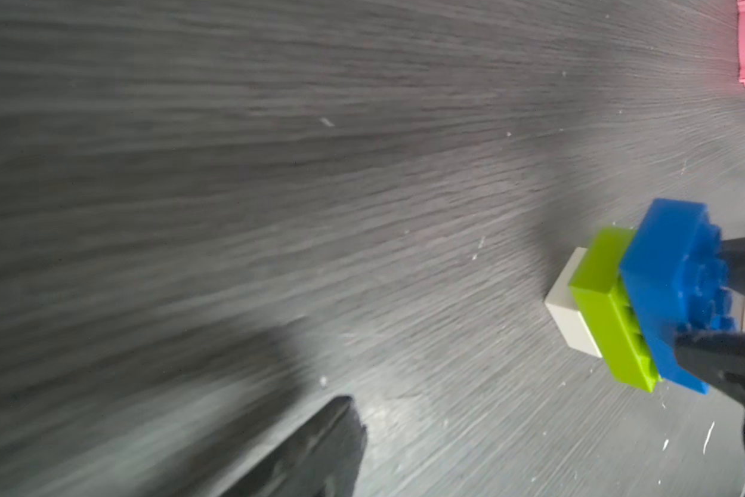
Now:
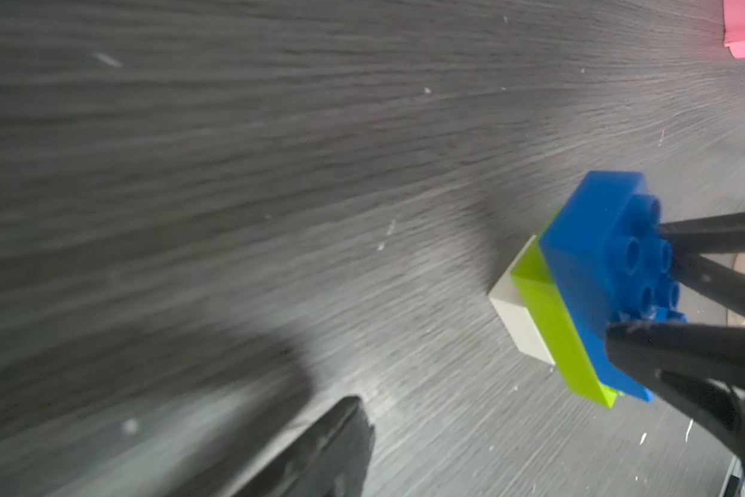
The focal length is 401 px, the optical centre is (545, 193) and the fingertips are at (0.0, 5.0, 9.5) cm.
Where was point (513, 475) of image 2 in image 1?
[560, 461]
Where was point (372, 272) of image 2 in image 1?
[467, 277]
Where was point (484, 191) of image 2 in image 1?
[546, 213]
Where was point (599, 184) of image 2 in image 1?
[668, 211]
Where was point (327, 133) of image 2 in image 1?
[444, 169]
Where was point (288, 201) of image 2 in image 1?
[417, 220]
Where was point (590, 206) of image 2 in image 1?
[663, 230]
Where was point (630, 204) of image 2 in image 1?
[699, 231]
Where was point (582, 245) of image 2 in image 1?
[660, 265]
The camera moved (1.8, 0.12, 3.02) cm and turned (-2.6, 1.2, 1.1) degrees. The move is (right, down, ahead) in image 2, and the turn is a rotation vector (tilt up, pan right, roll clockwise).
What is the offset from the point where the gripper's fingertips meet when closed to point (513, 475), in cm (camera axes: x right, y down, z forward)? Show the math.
Same point in image 1: (560, 461)
Lens distortion: small
Without the rotation = (560, 461) rotated by (2.6, -1.2, -1.1) degrees = (556, 435)
Disparity in x = 556 − 513 = 43 px
Pixels from centre = 556 − 545 = 11 px
Depth = (focal length × move right − pixels from centre × move ahead) ÷ disparity = (401 × 1.8 − 11 × 3.02) ÷ 43 = (721.8 − 33.22) ÷ 43 = 688.58 ÷ 43 = 16.0 cm
Right of the camera ≈ -1.3 cm
Down from the camera ≈ 10.6 cm
From the fingertips = (right, down, depth) − fingertips = (-1.3, 10.6, 16.0) − (0.0, 5.0, 9.5) = (-1.3, 5.6, 6.5) cm
If I closed now, would that point be between the fingertips? no
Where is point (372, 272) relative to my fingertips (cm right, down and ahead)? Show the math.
Same point in image 1: (467, 277)
Lens distortion: small
Without the rotation = (467, 277) rotated by (2.6, -1.2, -1.1) degrees = (460, 260)
Disparity in x = 460 − 372 = 88 px
Pixels from centre = 460 − 545 = -85 px
Depth = (focal length × move right − pixels from centre × move ahead) ÷ disparity = (401 × 1.8 − (-85) × 3.02) ÷ 88 = (721.8 − (-256.7)) ÷ 88 = 978.5 ÷ 88 = 11.1 cm
Right of the camera = (x − centre x) × depth ÷ focal length = (372 − 545) × 11.1 ÷ 401 = -4.8 cm
Down from the camera = (y − centre y) × depth ÷ focal length = (272 − 193) × 11.1 ÷ 401 = 2.2 cm
From the fingertips = (right, down, depth) − fingertips = (-4.8, 2.2, 11.1) − (0.0, 5.0, 9.5) = (-4.8, -2.8, 1.6) cm
If I closed now, would that point be between the fingertips? no
